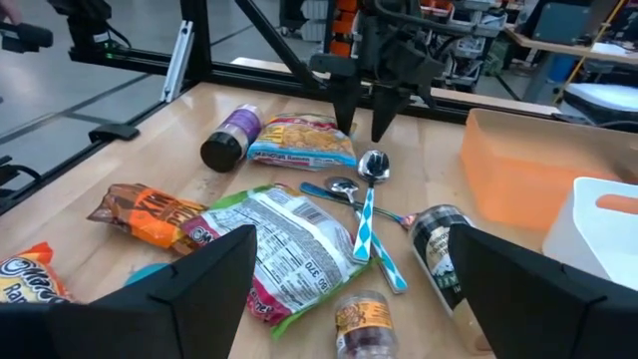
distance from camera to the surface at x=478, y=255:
8.9 cm
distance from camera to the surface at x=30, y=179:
34.5 cm
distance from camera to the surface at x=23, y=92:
234.3 cm
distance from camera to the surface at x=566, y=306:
6.1 cm
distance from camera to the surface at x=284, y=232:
26.3 cm
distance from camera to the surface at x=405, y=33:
36.8 cm
